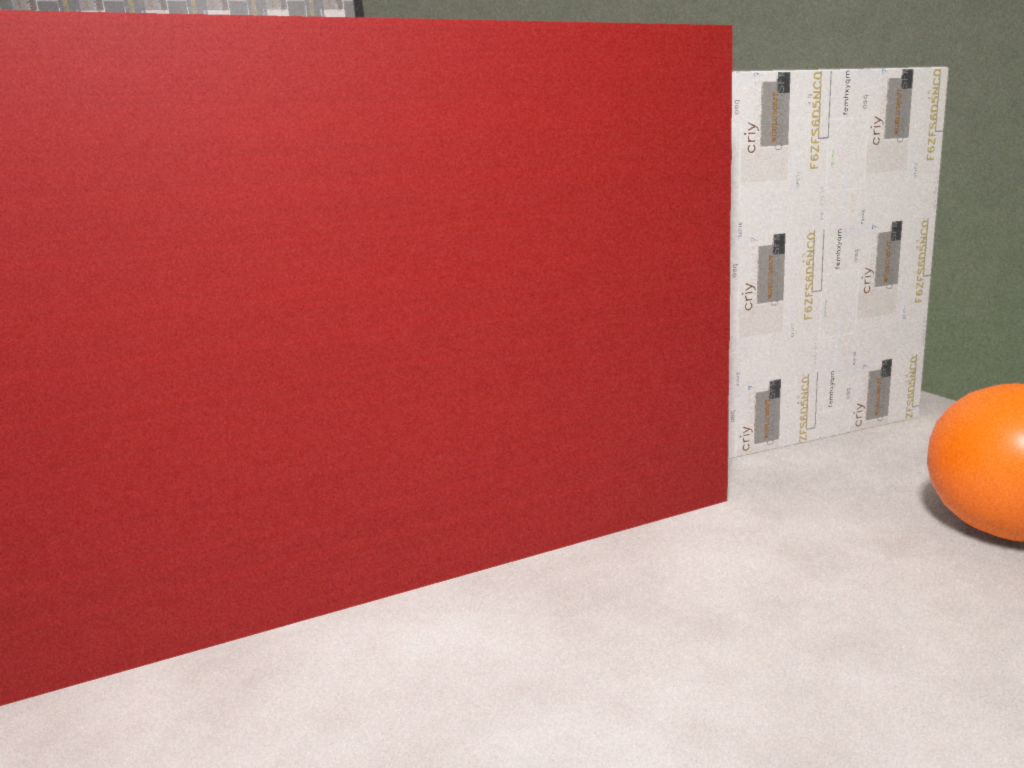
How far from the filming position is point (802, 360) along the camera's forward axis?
0.41 m

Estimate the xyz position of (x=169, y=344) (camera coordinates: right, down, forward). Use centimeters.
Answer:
(-11.7, -1.3, 24.0)

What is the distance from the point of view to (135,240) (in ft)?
0.75

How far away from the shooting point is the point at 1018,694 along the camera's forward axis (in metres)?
0.21

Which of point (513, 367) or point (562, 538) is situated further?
point (562, 538)

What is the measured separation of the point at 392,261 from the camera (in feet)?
0.87

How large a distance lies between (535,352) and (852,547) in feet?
0.53

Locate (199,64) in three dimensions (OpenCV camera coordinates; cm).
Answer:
(-10.0, -10.2, 22.6)

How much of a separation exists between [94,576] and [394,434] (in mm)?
115

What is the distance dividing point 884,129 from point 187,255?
36.6 centimetres

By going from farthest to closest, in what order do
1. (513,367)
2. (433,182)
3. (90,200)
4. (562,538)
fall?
(562,538)
(513,367)
(433,182)
(90,200)

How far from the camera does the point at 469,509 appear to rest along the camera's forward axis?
0.983ft

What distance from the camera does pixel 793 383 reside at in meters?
0.41

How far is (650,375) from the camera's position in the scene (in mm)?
321

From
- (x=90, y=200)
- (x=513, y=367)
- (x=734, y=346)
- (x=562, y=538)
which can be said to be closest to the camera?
(x=90, y=200)

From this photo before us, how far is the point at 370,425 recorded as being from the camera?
0.27 metres

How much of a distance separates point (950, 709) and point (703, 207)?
0.21 metres

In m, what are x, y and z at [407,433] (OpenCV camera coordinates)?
(-0.042, 0.020, 0.281)

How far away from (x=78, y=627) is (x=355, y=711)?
106mm

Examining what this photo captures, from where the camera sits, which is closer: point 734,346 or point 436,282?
point 436,282

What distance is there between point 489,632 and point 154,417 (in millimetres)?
143

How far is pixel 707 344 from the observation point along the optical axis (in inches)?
13.00
